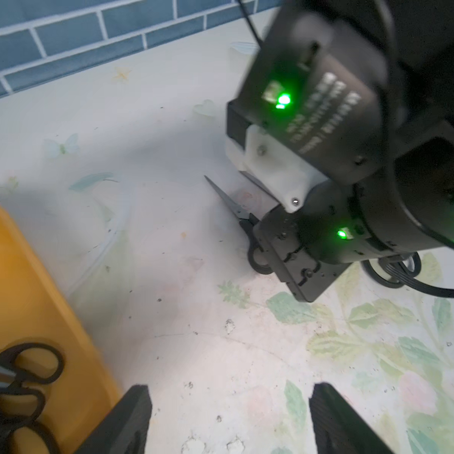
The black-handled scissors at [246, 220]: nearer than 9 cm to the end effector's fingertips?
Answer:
Nope.
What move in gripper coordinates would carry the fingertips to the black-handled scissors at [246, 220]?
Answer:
1.8 cm right, 2.3 cm down, 20.6 cm forward.
